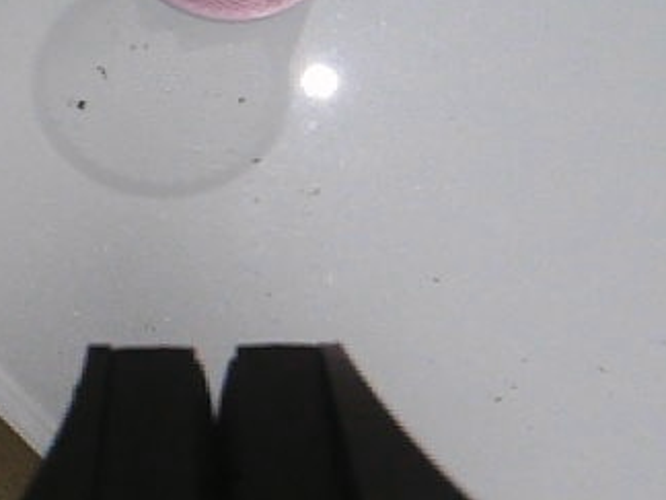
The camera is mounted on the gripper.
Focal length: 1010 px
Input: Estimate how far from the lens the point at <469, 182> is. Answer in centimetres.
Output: Approx. 36.6 cm
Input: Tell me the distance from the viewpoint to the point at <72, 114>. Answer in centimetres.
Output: Approx. 34.6 cm
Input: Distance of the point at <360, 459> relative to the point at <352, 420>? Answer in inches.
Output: Approx. 0.3 in
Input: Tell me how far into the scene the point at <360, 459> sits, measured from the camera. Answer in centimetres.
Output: Approx. 9.4 cm
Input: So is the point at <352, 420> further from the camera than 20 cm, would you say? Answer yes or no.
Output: No
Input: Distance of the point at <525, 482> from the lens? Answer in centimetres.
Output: Approx. 33.0 cm
